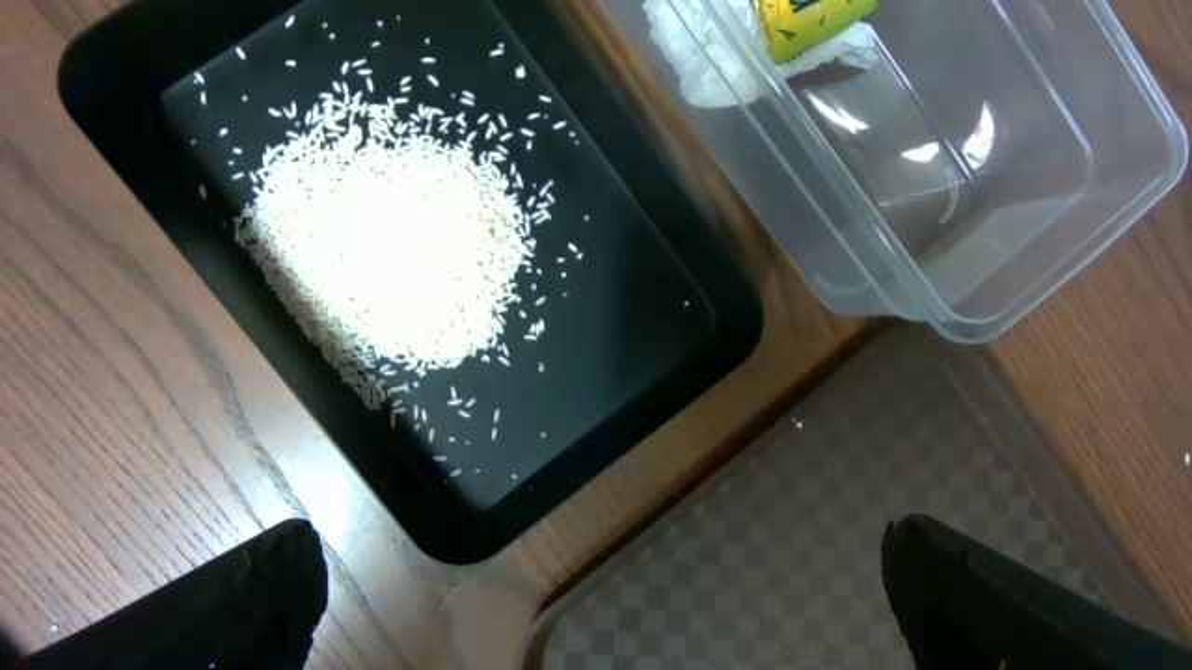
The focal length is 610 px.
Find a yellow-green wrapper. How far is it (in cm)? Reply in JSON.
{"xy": [805, 34], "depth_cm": 27.4}
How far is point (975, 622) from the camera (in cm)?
7.5
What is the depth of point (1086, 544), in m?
0.342
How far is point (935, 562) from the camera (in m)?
0.083
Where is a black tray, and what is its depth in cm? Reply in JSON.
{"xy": [656, 319], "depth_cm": 30.8}
